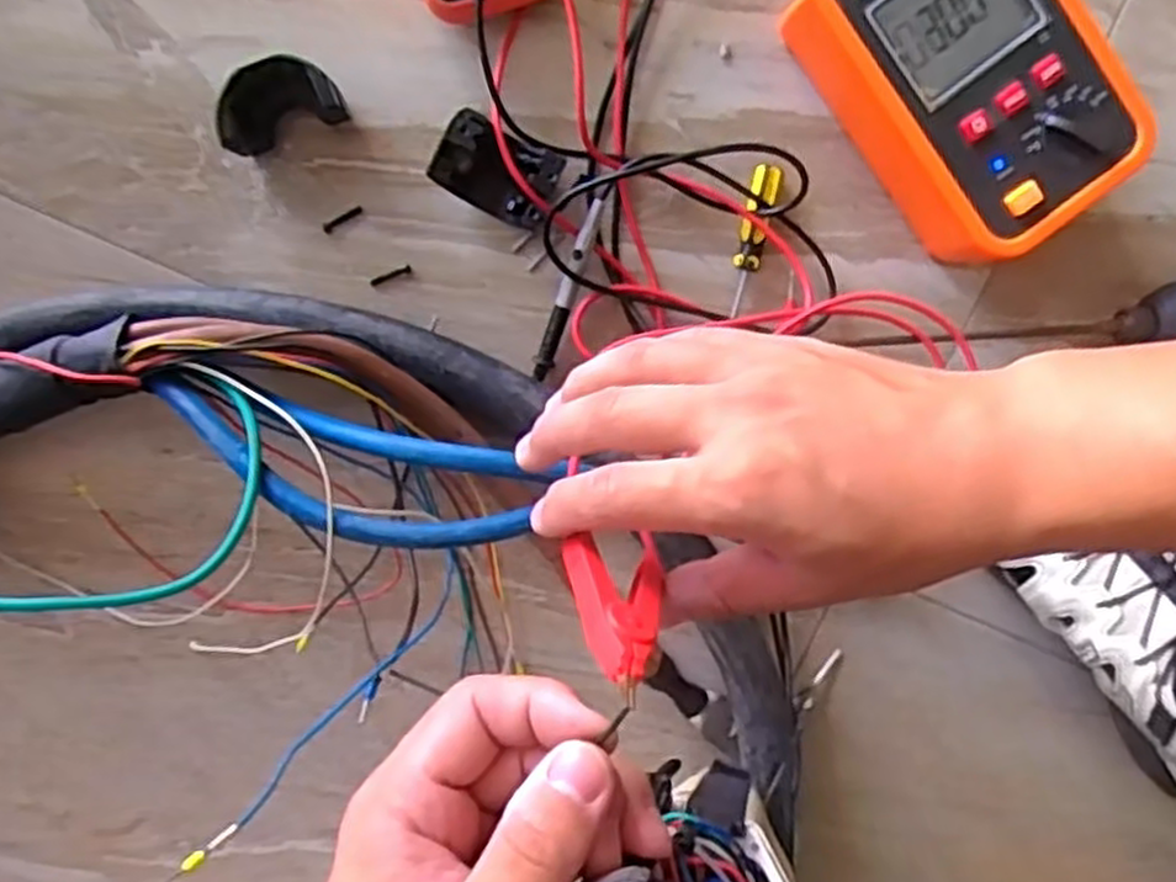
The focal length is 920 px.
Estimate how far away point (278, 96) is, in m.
0.428
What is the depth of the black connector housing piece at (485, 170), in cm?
45.7
